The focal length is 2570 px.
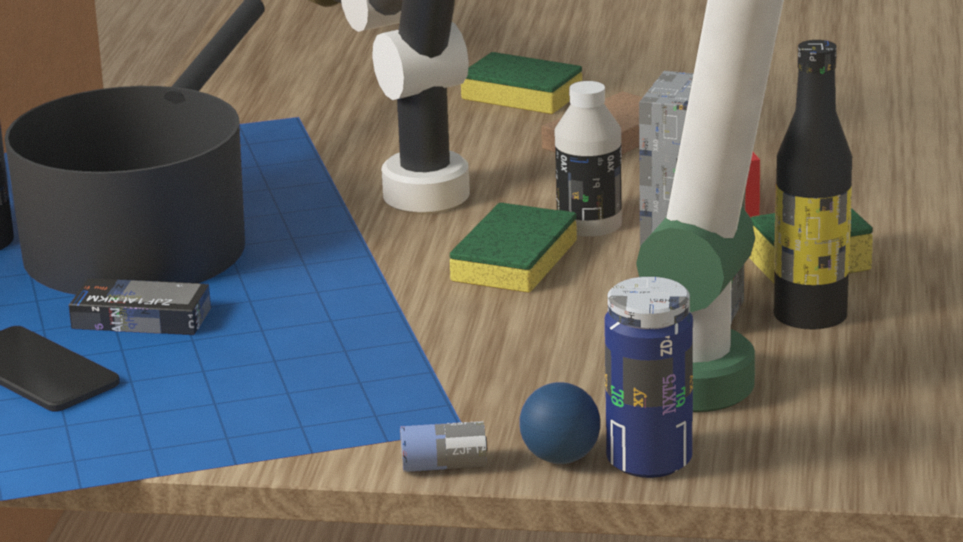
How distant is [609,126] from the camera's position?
221.4cm

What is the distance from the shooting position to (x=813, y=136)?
200.4cm

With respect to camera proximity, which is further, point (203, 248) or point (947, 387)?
point (203, 248)

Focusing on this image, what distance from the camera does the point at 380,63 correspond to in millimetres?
2272

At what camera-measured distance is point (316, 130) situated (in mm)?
2487

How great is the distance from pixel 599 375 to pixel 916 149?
21.19 inches

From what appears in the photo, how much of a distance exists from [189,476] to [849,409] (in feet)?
1.635

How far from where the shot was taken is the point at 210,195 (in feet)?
7.081

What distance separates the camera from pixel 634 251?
2212 millimetres

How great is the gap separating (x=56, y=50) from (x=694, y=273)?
5.521 feet

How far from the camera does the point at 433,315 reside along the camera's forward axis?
83.12 inches

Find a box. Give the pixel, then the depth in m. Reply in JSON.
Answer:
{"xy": [140, 306], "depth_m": 2.089}

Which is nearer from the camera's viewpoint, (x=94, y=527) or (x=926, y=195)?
(x=926, y=195)

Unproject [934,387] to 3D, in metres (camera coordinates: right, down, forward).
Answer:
(0.348, 0.089, 1.970)

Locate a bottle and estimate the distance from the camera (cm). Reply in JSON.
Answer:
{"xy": [813, 200], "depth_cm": 201.7}

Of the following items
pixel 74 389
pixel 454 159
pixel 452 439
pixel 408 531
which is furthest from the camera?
pixel 408 531

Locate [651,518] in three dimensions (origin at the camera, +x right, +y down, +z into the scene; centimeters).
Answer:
(12.2, 17.6, 183.3)

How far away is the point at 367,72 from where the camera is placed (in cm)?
262.6

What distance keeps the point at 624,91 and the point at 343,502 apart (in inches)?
31.95
